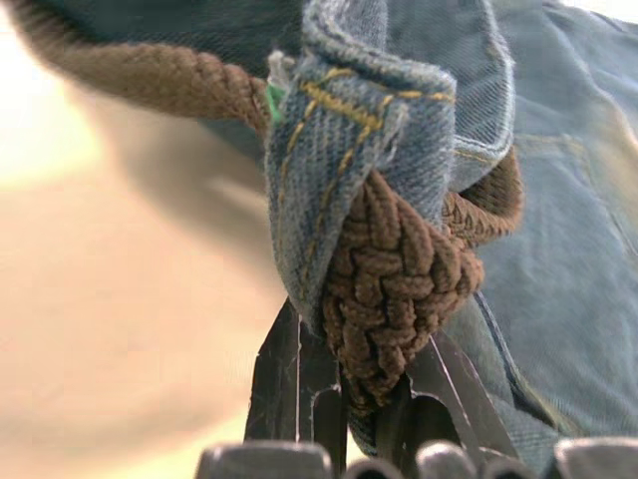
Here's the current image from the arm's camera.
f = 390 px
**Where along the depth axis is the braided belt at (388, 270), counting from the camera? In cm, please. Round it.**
6 cm

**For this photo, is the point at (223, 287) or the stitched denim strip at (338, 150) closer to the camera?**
the stitched denim strip at (338, 150)

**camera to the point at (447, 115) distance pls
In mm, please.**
58 mm

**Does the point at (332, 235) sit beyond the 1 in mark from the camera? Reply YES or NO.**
YES

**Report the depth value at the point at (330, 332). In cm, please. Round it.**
6 cm

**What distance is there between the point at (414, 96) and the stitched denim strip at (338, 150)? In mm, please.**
13 mm

